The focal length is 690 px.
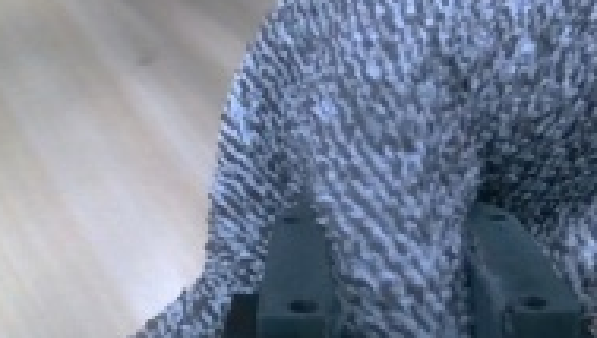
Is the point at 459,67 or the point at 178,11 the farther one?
the point at 178,11

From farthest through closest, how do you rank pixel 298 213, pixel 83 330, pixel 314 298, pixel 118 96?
pixel 118 96 → pixel 83 330 → pixel 298 213 → pixel 314 298

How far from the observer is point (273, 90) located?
11.2 centimetres

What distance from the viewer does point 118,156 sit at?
196 mm

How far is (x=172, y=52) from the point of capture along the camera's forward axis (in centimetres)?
21.3

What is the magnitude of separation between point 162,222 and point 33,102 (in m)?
0.07

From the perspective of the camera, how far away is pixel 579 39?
0.09m

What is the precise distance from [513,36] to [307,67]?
0.098ft

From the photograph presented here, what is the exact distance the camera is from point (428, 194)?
0.09 m

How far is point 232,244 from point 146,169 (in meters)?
0.09

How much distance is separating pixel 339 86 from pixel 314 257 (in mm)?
27

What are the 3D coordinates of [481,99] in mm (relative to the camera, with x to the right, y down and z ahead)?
(25, -9, 94)

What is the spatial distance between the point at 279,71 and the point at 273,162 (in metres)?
0.01

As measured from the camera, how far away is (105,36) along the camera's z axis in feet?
0.74

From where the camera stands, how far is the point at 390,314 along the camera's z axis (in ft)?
0.27

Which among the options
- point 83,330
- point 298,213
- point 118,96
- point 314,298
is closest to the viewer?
point 314,298

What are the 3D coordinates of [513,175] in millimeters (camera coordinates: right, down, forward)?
(31, 1, 97)

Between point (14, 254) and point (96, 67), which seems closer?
point (14, 254)

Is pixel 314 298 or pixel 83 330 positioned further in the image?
pixel 83 330

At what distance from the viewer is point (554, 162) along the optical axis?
97mm

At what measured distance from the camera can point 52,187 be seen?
0.642 feet

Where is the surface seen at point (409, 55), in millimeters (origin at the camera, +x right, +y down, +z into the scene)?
(15, -15, 95)
